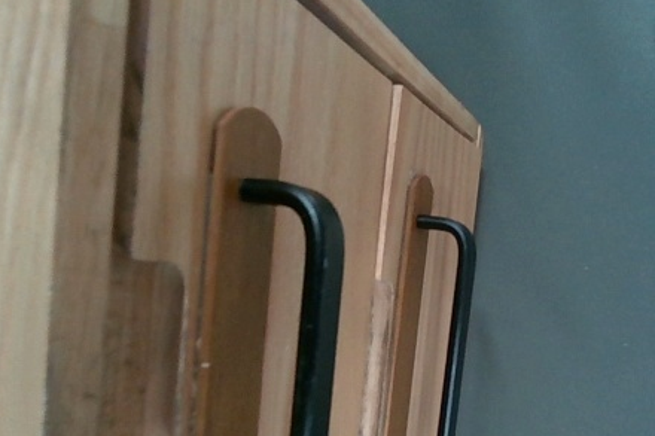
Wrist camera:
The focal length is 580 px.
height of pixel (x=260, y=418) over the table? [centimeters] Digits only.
27

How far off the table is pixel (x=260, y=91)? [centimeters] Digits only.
27

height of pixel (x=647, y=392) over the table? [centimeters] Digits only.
0

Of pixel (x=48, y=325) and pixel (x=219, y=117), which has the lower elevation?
pixel (x=219, y=117)

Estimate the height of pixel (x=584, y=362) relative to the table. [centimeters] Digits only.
0

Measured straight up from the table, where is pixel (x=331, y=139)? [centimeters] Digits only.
22

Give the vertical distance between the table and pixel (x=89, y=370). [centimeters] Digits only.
33

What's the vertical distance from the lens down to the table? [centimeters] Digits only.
42

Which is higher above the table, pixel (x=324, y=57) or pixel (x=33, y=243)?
pixel (x=33, y=243)

